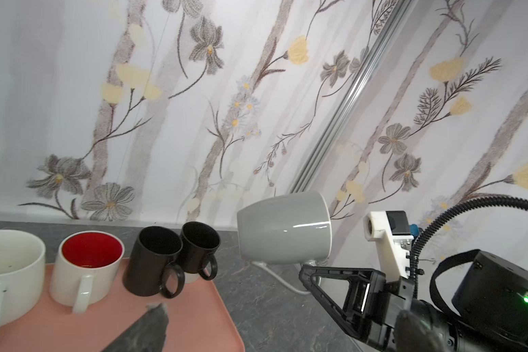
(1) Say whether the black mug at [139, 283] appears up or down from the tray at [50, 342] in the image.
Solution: up
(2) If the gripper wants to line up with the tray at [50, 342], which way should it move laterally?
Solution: left
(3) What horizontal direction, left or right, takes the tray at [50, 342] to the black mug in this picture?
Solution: right
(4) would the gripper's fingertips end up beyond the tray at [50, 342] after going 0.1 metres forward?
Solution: no
